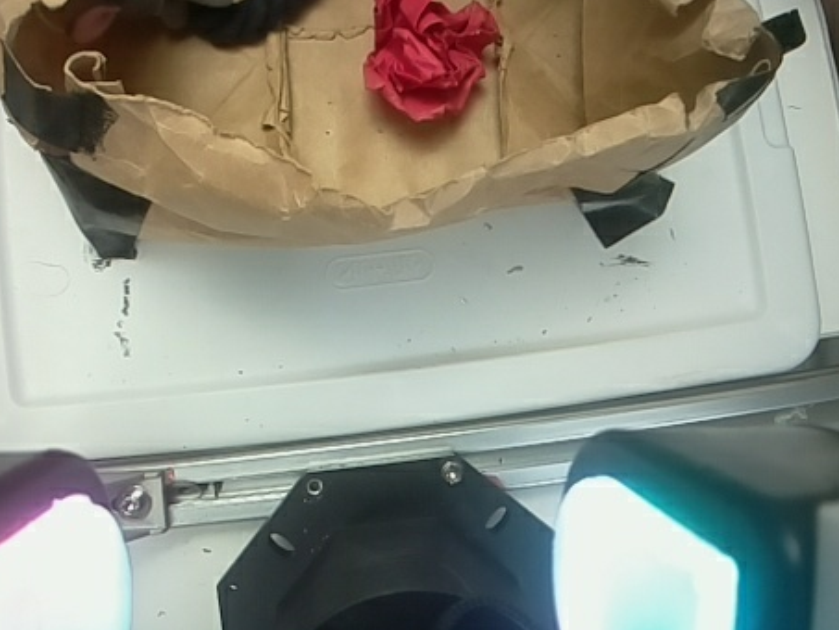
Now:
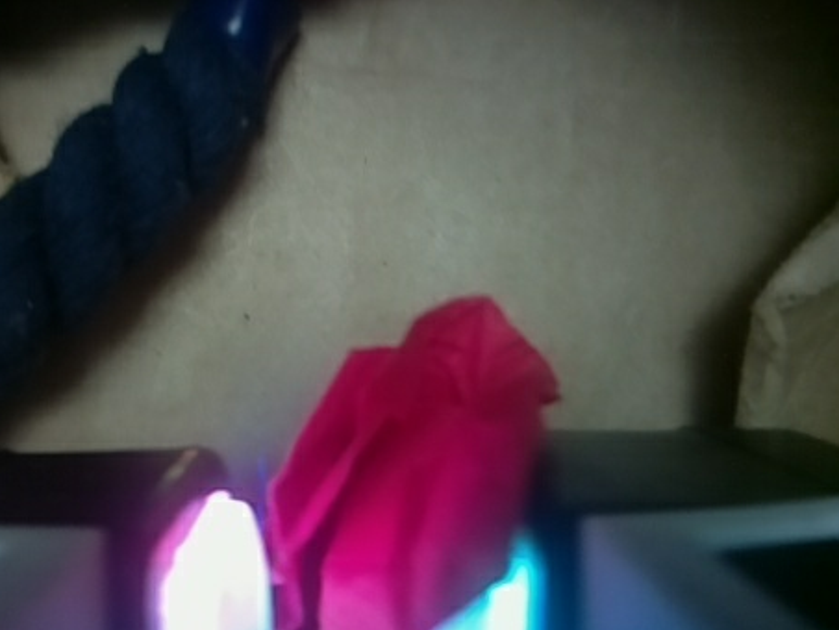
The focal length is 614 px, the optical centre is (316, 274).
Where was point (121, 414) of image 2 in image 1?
[331, 8]
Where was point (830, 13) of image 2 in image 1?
out of view
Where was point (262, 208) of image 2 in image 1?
out of view
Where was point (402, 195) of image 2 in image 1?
out of view
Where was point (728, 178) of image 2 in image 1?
out of view
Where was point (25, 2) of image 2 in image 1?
out of view
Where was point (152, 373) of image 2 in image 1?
out of view
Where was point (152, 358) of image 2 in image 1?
out of view
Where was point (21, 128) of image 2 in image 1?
out of view
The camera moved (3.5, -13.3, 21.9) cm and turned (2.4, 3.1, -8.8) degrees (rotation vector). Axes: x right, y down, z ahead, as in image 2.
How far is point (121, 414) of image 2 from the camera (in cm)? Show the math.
Same point in image 1: (331, 8)
Lens distortion: small
With the camera's turn undone = (331, 8) rotated by (-2.4, -3.1, 8.8) degrees = (336, 41)
Disparity in y = 41 - 414 = -373 px
Pixels from centre = 41 - 274 = -233 px
Depth = (focal length * move down - pixels from centre * move ahead) / disparity = (614 * (-13.3) - (-233) * 21.9) / (-373) = (-8166.2 - (-5102.7)) / (-373) = -3063.5 / (-373) = 8.2 cm
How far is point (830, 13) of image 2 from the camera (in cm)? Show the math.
Same point in image 1: out of view, so can't triangulate
Depth by eye ≈ 8.1 cm
